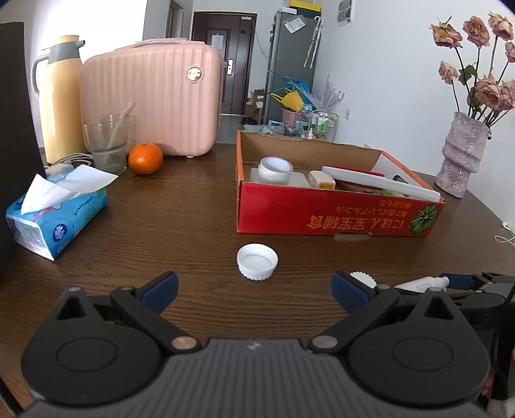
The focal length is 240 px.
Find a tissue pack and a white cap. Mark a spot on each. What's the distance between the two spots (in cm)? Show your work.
Tissue pack: at (55, 214), depth ≈ 21.2 cm
White cap: at (257, 261), depth ≈ 25.1 cm
Gap in the image plane ≈ 24.5 cm
Depth gap = 25.1 - 21.2 = 3.9 cm
Total distance = √(gap in the image plane² + depth gap²) = √(24.5² + 3.9²) = 24.8 cm
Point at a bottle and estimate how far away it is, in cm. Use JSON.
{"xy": [422, 284], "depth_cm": 21.4}
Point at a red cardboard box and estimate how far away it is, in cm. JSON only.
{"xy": [338, 215], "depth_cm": 29.7}
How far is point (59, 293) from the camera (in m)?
0.181
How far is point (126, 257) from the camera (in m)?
0.244
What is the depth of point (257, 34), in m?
3.651
